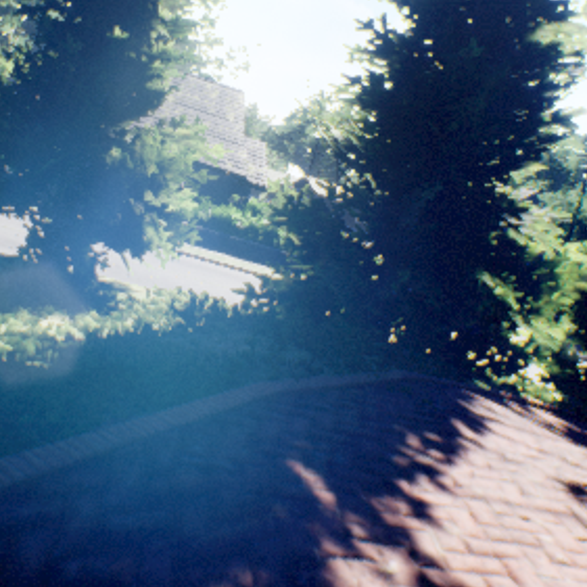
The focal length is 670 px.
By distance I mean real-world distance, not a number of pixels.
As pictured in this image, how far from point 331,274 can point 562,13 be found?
5.18 m

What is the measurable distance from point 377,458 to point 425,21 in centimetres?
821

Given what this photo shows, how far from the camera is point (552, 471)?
661 cm

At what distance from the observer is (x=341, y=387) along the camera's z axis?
670 centimetres

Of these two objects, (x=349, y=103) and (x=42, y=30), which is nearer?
(x=42, y=30)

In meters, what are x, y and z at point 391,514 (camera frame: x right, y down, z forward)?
(0.51, 1.21, 4.34)

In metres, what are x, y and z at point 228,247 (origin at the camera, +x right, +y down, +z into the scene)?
(-2.88, -2.07, 28.54)

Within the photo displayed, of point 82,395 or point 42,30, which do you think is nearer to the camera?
point 82,395

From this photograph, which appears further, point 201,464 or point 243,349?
point 243,349

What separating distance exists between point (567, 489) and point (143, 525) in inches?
163

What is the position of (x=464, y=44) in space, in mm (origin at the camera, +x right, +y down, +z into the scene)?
(2739, -4075, 10837)

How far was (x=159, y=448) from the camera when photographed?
3972mm

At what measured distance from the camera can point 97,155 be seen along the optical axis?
8.87 m

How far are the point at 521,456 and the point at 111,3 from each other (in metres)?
6.95

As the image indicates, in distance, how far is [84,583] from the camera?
2.72 m

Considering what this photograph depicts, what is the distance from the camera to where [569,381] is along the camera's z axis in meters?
13.7

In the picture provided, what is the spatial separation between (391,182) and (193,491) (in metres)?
8.07

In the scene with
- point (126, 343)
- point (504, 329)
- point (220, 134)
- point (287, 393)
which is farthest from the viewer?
point (220, 134)

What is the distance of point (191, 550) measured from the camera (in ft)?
10.5

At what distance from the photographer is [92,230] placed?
980 centimetres

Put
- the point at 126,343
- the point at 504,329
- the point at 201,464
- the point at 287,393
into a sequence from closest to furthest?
the point at 201,464
the point at 287,393
the point at 126,343
the point at 504,329

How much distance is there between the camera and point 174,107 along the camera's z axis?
3147cm

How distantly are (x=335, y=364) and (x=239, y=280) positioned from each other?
15.8 metres
